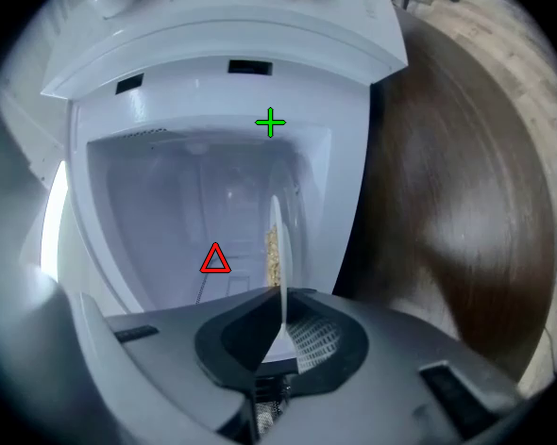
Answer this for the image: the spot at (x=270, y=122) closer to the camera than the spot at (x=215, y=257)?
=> yes
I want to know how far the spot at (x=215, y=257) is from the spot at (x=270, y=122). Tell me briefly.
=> It's about 39.2 cm.
